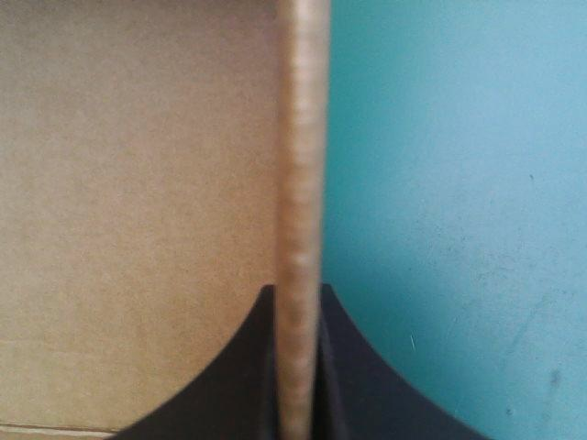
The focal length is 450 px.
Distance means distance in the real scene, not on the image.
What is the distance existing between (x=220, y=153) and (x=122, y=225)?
0.161ft

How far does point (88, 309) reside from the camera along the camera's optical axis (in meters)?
0.185

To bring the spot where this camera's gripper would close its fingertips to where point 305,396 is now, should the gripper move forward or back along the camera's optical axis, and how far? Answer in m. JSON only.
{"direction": "back", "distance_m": 0.023}

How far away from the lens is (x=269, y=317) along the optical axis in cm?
9.8

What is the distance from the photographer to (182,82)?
6.28 inches

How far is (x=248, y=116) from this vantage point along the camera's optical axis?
0.520 feet

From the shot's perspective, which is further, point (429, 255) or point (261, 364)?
point (429, 255)

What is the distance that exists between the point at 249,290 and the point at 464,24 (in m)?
0.345

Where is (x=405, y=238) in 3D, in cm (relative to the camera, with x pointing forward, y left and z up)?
(37.5, -9.4, -3.3)

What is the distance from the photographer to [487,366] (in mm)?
329

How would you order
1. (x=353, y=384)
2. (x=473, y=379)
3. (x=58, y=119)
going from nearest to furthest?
1. (x=353, y=384)
2. (x=58, y=119)
3. (x=473, y=379)

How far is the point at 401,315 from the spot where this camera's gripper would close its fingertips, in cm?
25.9

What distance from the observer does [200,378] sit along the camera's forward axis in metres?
0.075

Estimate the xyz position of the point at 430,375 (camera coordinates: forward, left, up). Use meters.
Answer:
(0.340, -0.103, -0.132)

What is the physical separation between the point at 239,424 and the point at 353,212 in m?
0.343

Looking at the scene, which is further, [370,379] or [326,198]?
[326,198]

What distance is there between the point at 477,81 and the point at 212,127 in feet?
1.003

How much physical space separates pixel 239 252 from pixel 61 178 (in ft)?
0.242

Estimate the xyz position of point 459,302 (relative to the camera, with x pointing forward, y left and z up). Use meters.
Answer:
(0.347, -0.127, -0.079)

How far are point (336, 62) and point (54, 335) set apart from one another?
0.345 metres

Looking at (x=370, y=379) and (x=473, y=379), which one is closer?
(x=370, y=379)

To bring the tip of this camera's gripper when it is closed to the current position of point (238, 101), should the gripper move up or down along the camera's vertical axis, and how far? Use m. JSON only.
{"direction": "up", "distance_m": 0.066}

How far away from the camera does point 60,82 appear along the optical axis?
16.5 cm

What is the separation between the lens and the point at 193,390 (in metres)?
0.071

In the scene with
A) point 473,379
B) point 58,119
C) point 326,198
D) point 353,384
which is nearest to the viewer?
point 353,384

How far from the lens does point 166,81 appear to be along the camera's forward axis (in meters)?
0.160

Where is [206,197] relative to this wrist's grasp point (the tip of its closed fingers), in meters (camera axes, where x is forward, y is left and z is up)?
(0.045, 0.033, 0.033)
